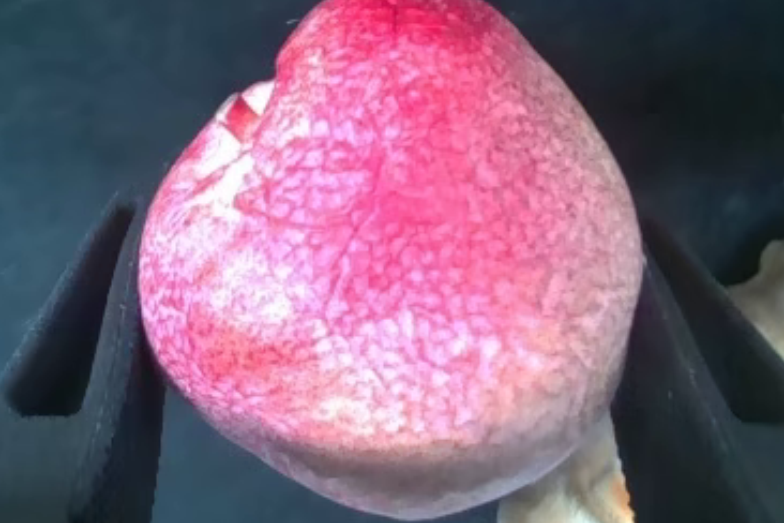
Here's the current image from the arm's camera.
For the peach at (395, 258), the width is 2.5 inches.
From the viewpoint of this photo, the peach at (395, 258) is 3.1 inches away.
